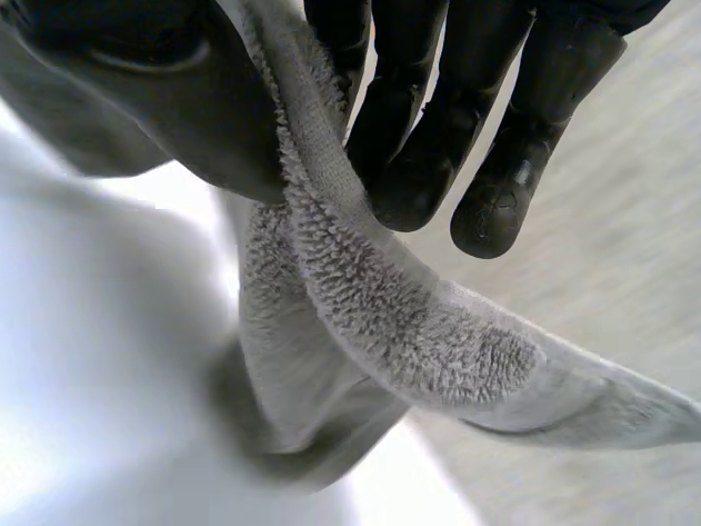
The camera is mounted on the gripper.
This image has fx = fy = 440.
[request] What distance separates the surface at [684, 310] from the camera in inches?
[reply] 20.9
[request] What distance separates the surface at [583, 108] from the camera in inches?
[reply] 23.6
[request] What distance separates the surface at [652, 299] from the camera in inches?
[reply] 21.5
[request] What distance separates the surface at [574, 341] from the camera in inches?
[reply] 22.8
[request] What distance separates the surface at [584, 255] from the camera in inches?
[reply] 23.0
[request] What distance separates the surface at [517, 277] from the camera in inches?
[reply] 24.4
